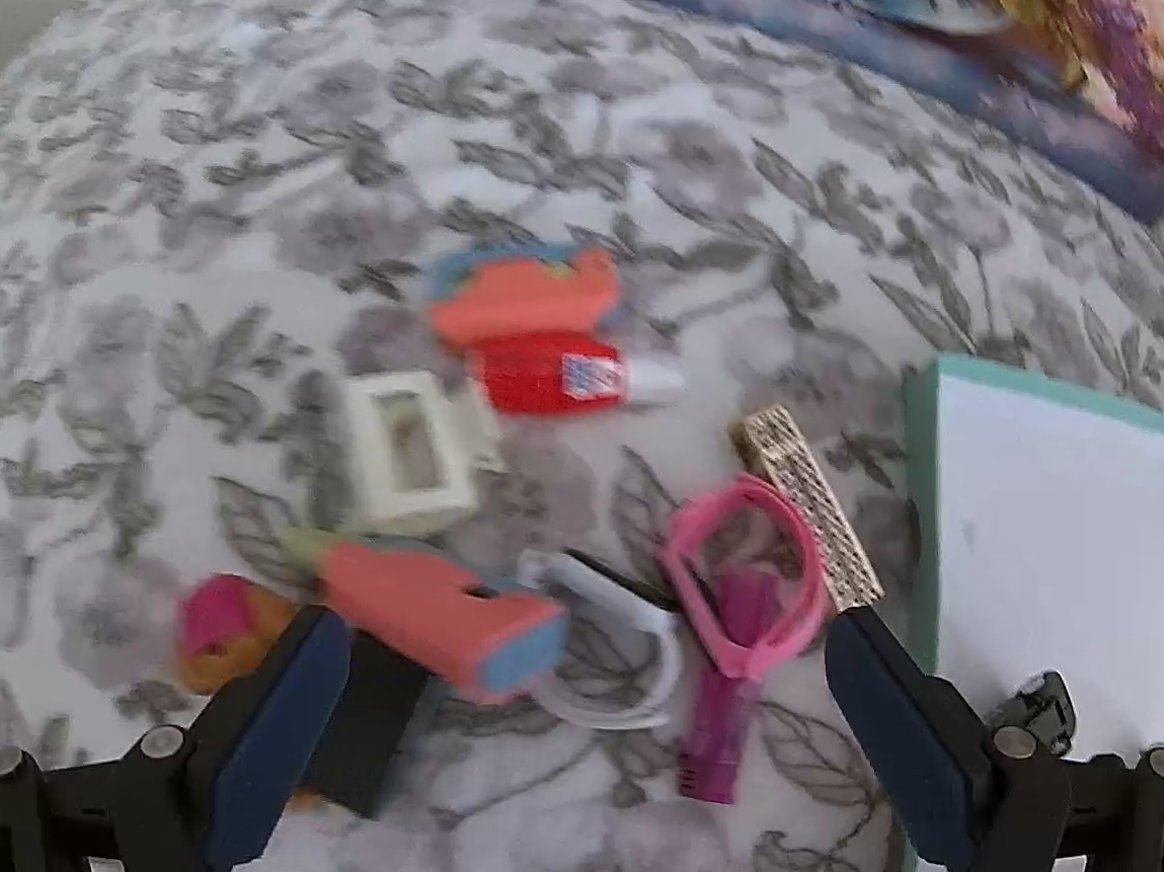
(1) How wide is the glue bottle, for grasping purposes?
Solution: 2.9cm.
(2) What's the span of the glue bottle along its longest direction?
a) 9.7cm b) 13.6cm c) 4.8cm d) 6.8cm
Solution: d
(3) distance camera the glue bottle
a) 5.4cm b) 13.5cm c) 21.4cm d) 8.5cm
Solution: c
